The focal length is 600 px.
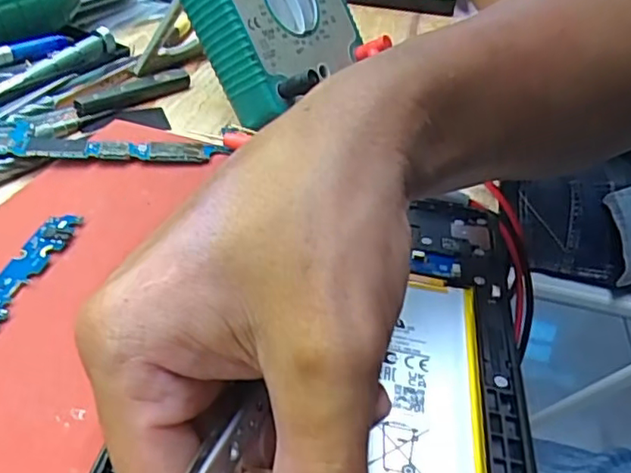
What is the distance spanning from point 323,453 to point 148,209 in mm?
179

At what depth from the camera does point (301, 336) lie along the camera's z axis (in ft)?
0.428

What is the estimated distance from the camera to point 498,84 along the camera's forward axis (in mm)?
192

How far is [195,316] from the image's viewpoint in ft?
0.432

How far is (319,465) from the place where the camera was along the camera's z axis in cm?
12.8

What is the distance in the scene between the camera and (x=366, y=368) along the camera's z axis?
131mm

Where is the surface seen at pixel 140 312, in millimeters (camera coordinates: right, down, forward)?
(-38, 17, 130)

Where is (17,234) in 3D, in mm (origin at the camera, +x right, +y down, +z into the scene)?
(-128, -1, 249)

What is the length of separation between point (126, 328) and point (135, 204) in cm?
16.0

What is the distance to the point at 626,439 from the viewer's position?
3.726ft

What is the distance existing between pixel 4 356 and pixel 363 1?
0.509 m

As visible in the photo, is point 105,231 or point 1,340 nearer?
point 1,340

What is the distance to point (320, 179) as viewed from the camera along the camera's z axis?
5.59 inches

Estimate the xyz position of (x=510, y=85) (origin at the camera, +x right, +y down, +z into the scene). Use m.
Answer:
(0.061, -0.048, 0.196)

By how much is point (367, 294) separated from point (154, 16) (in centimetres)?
43.5

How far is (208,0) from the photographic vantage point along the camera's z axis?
31.3 cm

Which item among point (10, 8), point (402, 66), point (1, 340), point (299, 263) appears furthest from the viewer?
point (10, 8)

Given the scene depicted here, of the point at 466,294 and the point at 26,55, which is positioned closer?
the point at 466,294

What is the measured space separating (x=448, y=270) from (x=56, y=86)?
0.862 feet

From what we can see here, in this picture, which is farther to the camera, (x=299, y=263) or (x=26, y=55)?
(x=26, y=55)

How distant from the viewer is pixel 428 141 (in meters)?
0.175

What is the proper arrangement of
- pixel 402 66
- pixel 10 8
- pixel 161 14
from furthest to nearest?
pixel 161 14
pixel 10 8
pixel 402 66

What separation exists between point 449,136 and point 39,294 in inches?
6.32
